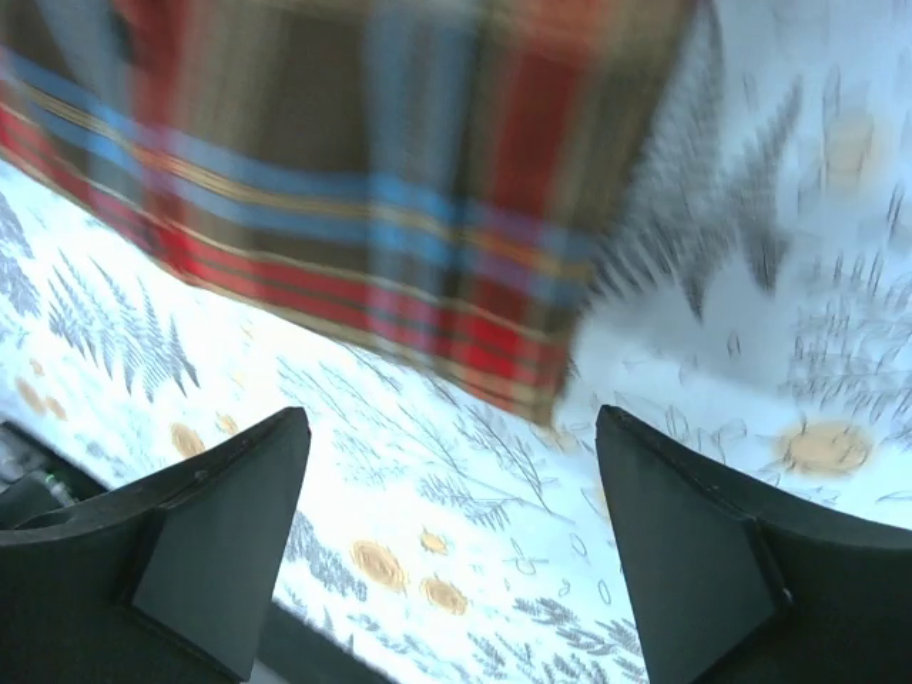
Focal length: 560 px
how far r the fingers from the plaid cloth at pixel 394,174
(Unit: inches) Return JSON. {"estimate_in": 2.6}
